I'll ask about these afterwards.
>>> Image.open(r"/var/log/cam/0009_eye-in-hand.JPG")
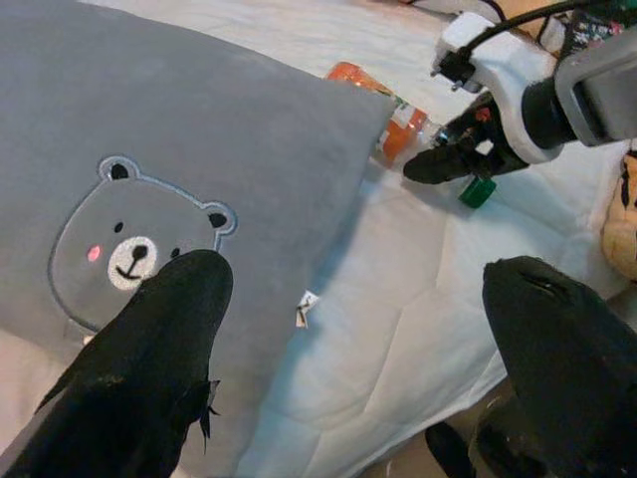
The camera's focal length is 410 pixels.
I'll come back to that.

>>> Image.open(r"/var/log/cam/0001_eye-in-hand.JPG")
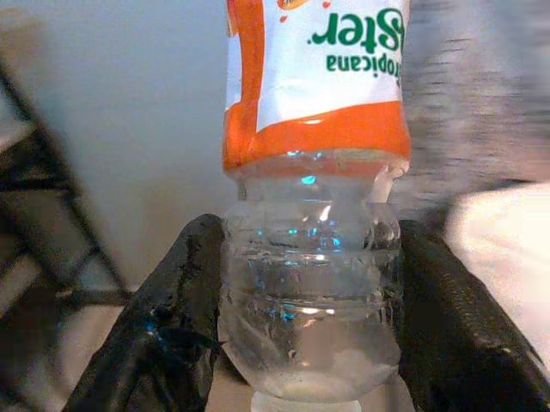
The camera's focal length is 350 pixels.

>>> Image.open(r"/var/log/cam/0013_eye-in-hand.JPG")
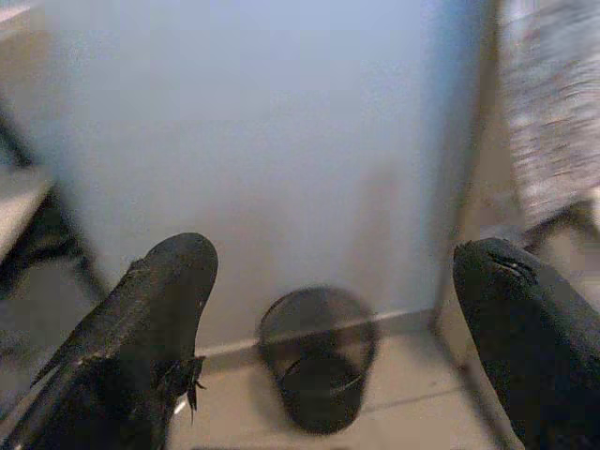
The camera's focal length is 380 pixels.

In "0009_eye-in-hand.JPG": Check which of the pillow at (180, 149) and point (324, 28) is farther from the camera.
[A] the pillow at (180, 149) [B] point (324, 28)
B

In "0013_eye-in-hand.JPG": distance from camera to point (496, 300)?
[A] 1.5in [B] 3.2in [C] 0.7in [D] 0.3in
B

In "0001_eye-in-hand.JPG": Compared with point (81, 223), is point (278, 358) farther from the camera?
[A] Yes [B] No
B

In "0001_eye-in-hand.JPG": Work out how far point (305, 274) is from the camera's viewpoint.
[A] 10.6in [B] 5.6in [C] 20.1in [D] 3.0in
D

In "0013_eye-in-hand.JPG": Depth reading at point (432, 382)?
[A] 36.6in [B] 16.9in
A

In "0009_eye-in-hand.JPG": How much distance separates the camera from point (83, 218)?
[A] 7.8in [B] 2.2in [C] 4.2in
A

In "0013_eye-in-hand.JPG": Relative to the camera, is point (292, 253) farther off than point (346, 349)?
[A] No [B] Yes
A

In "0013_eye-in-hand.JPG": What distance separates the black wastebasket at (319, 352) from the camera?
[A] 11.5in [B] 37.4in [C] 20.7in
B

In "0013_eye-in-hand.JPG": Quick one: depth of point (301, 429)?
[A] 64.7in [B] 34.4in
B

